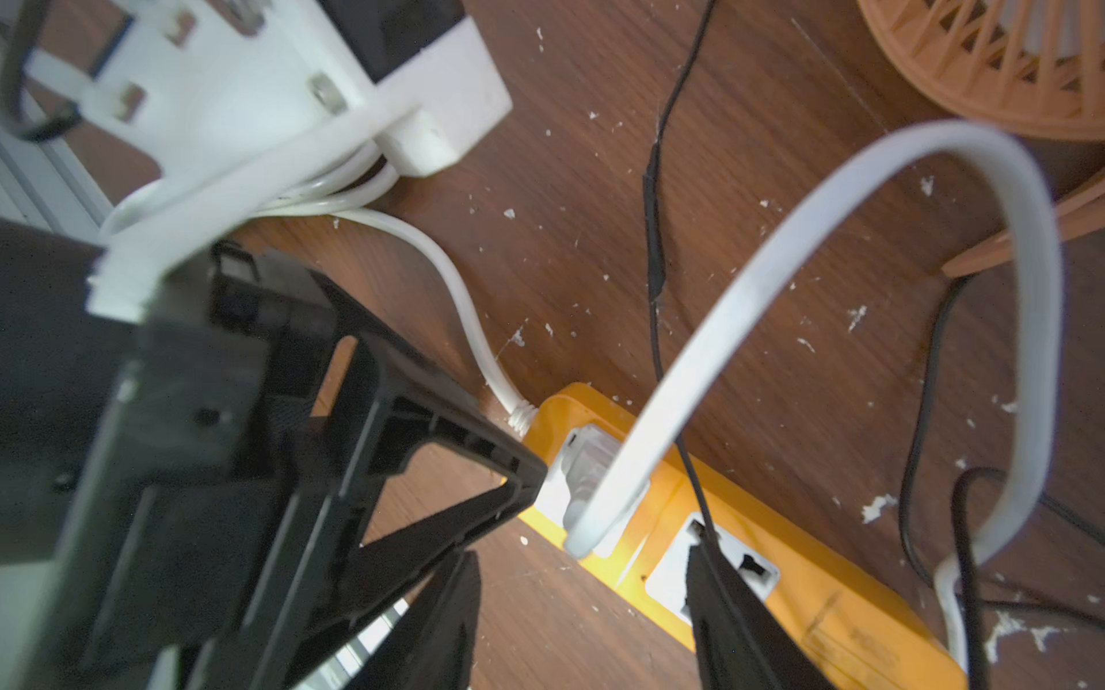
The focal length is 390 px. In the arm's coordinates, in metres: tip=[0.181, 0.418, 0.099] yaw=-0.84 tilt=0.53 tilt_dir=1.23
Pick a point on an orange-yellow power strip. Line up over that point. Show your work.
Orange-yellow power strip: at (853, 626)
Spot straight below the gripper: (611, 470)
Offset right in the picture ≈ 0.081 m
Offset up in the picture ≈ -0.031 m
Picture right, in the arm's axes = (cos(yaw), sin(yaw)) = (cos(-0.84), sin(-0.84)) = (0.667, -0.745)
Picture up, in the arm's axes = (-sin(yaw), cos(yaw)) = (0.745, 0.667)
Move = offset right × picture right + offset up × picture up = 0.081 × (0.667, -0.745) + (-0.031) × (0.745, 0.667) = (0.031, -0.081) m
Target = tip + move = (0.181, 0.418) + (0.031, -0.081) = (0.212, 0.337) m
Distance to move = √(0.031² + (-0.081)²) = 0.087 m
Lined up before moving (within 0.02 m)? 0.087 ≥ 0.02, so no
